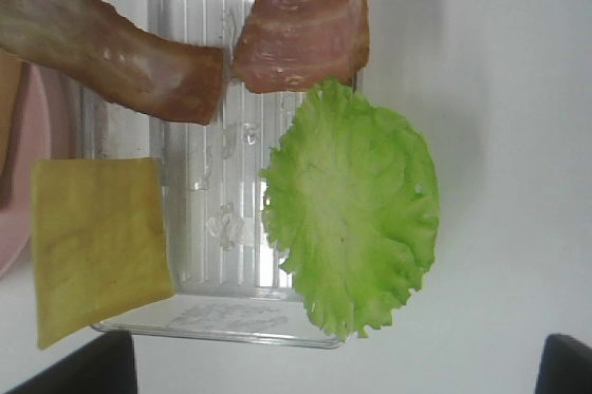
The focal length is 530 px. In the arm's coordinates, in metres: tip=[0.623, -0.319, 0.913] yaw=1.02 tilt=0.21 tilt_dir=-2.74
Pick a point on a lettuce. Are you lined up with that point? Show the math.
Lettuce: pixel (354, 206)
Going straight down, the gripper lands at: (375, 249)
Offset right in the image ≈ -0.010 m
Offset up in the image ≈ 0.016 m
Image right, in the arm's axes = (cos(yaw), sin(yaw)) = (cos(1.02), sin(1.02)) = (0.523, 0.852)
Image up, in the arm's axes = (-sin(yaw), cos(yaw)) = (-0.852, 0.523)
Move = offset right × image right + offset up × image up = -0.010 × (0.523, 0.852) + 0.016 × (-0.852, 0.523) = (-0.019, 0.000) m
New position = tip + move = (0.623, -0.319) + (-0.019, 0.000) = (0.604, -0.319) m
Length of the move = √((-0.019)² + 0.000²) = 0.019 m
Lined up (within 0.02 m)? 0.019 < 0.02, so yes
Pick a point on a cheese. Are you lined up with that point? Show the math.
Cheese: pixel (96, 243)
Going straight down, the gripper lands at: (375, 249)
Offset right in the image ≈ -0.134 m
Offset up in the image ≈ -0.007 m
Image right, in the arm's axes = (cos(yaw), sin(yaw)) = (cos(1.02), sin(1.02)) = (0.523, 0.852)
Image up, in the arm's axes = (-sin(yaw), cos(yaw)) = (-0.852, 0.523)
Move = offset right × image right + offset up × image up = -0.134 × (0.523, 0.852) + (-0.007) × (-0.852, 0.523) = (-0.064, -0.118) m
New position = tip + move = (0.623, -0.319) + (-0.064, -0.118) = (0.559, -0.437) m
Length of the move = √((-0.064)² + (-0.118)²) = 0.134 m
Lined up (within 0.02 m)? 0.134 ≥ 0.02, so no
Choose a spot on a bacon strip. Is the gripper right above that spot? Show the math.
Bacon strip: pixel (117, 58)
Going straight down, the gripper lands at: (375, 249)
Offset right in the image ≈ -0.134 m
Offset up in the image ≈ 0.079 m
Image right, in the arm's axes = (cos(yaw), sin(yaw)) = (cos(1.02), sin(1.02)) = (0.523, 0.852)
Image up, in the arm's axes = (-sin(yaw), cos(yaw)) = (-0.852, 0.523)
Move = offset right × image right + offset up × image up = -0.134 × (0.523, 0.852) + 0.079 × (-0.852, 0.523) = (-0.137, -0.073) m
New position = tip + move = (0.623, -0.319) + (-0.137, -0.073) = (0.486, -0.392) m
Length of the move = √((-0.137)² + (-0.073)²) = 0.155 m
Lined up (within 0.02 m)? 0.155 ≥ 0.02, so no
